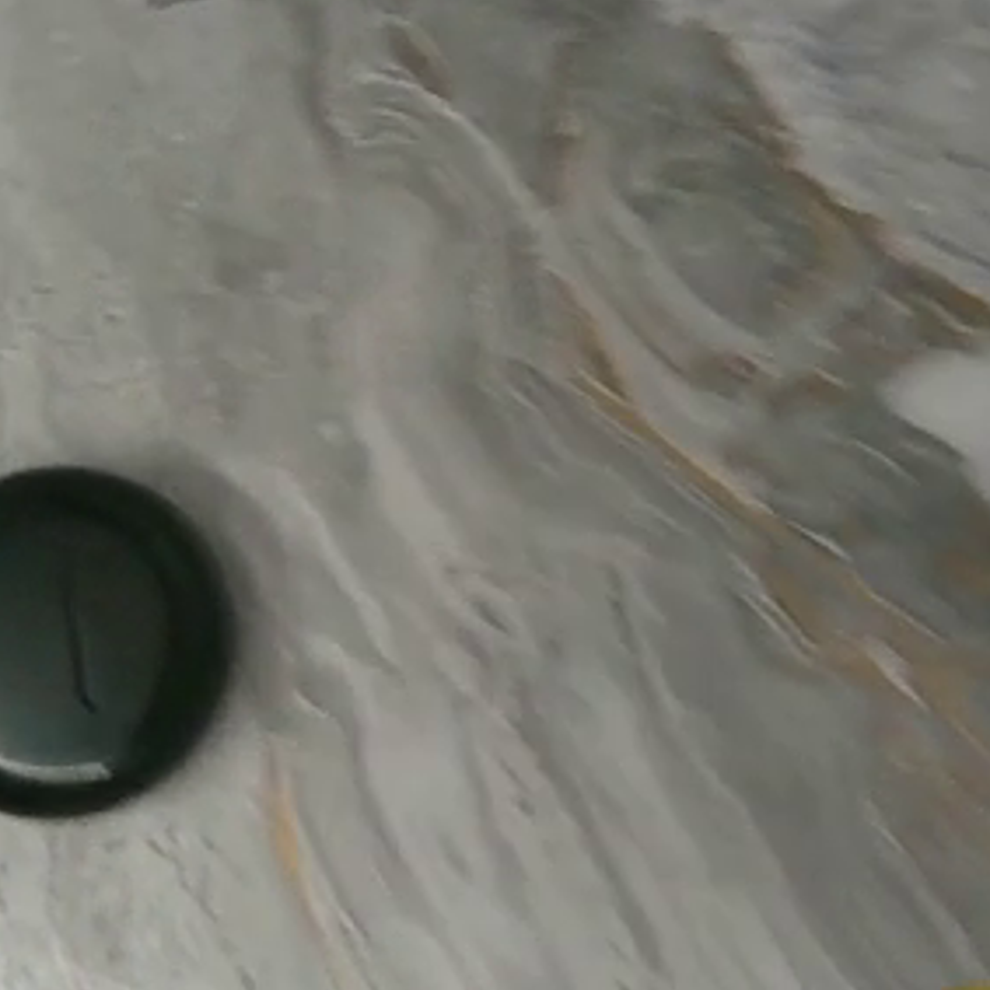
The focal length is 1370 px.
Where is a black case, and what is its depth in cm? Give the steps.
Location: (57, 641)
Opposite edges: (59, 470), (59, 813)
Apparent size = 813 − 470 = 343 px
True size ≈ 4.7 cm
Distance from the camera = focal length × true size ÷ apparent size = 1370 × 4.7 ÷ 343 = 18.8 cm
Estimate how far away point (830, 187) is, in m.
0.194
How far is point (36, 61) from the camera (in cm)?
21.3
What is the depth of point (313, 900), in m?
0.194
